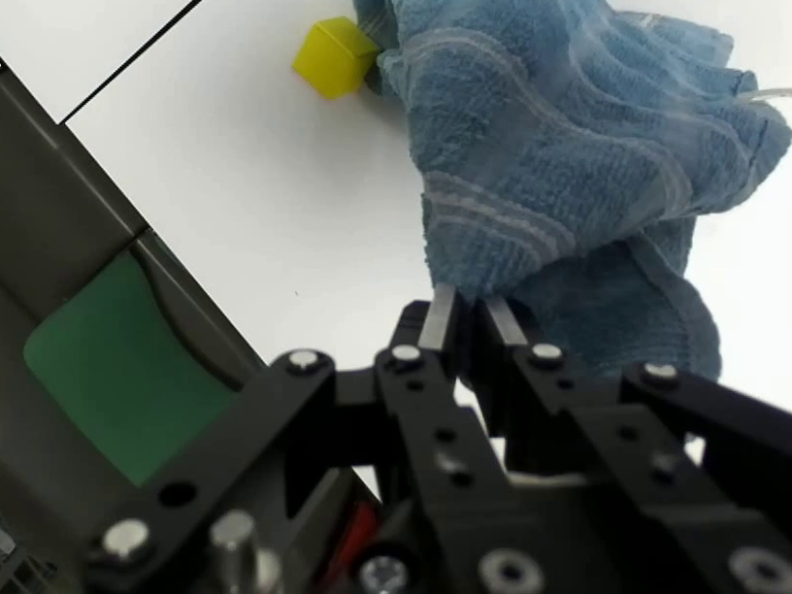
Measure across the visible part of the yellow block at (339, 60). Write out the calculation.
True size ≈ 6.3 cm
Opposite edges: (309, 32), (362, 81)
Size in the image = √((362 - 309)² + (81 - 32)²) = 72 px
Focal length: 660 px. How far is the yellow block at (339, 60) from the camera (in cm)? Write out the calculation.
Depth = focal length × true size / size in the image = 660 × 6.3 / 72 = 57.8 cm
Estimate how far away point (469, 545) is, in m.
0.074
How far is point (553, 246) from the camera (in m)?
0.166
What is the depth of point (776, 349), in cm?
63.9
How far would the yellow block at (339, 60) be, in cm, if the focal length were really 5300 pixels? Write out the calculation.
Depth = focal length × true size / size in the image = 5300 × 6.3 / 72 = 463.8 cm
